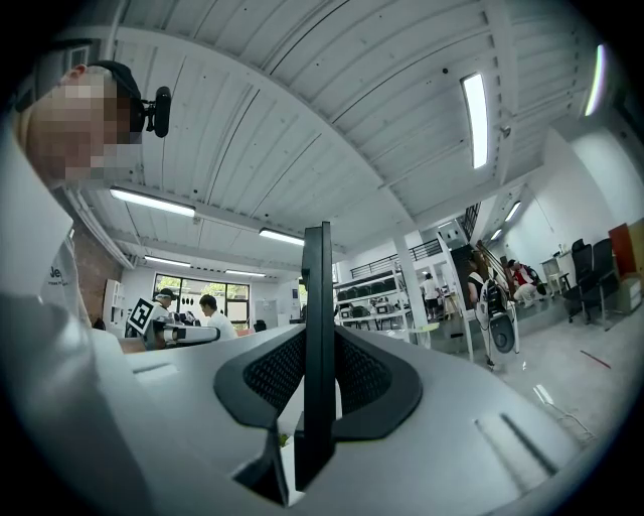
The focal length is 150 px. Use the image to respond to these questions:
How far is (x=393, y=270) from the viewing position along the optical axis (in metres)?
2.63

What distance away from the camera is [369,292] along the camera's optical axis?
9.972 ft

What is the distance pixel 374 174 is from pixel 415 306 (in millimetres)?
2545

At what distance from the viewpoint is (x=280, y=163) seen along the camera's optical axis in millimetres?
1621

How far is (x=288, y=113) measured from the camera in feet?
3.58

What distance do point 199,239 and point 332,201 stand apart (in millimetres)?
2981

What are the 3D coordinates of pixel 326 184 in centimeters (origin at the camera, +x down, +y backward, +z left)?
(-96.9, -203.4, -7.0)

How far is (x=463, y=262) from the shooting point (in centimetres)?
566.4

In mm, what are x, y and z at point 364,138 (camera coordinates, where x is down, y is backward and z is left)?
(-1261, -1400, -474)

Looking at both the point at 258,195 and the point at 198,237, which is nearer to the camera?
the point at 258,195

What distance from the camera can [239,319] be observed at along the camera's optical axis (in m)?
4.89

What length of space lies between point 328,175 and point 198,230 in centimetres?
269.7

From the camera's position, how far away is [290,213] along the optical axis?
2536 mm

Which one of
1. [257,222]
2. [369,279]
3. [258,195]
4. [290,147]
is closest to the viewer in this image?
[290,147]

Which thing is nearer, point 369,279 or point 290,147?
point 290,147

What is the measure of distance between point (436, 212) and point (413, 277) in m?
1.45

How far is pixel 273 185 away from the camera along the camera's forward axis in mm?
1920

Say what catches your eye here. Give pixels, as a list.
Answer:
- handset (317, 283)
